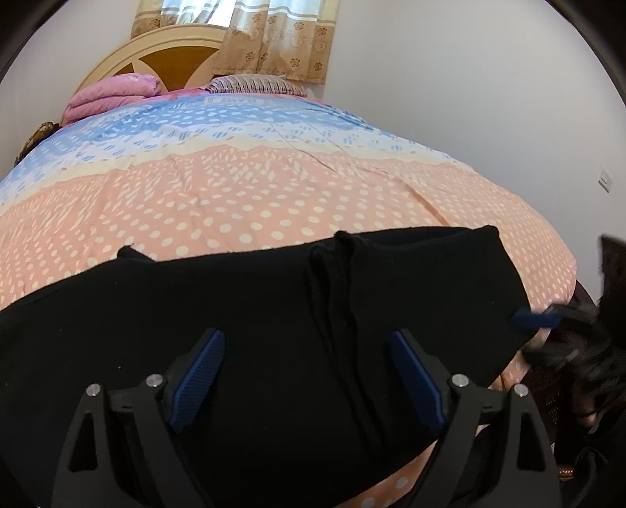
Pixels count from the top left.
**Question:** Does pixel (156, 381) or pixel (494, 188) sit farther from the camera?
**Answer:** pixel (494, 188)

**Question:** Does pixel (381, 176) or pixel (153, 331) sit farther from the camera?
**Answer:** pixel (381, 176)

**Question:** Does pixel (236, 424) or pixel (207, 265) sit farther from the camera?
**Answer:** pixel (207, 265)

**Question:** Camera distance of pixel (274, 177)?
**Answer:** 24.8 centimeters

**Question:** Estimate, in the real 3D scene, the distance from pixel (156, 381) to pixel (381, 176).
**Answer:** 33.3 centimeters

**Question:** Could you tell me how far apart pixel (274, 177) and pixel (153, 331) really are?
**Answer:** 20.3 centimeters

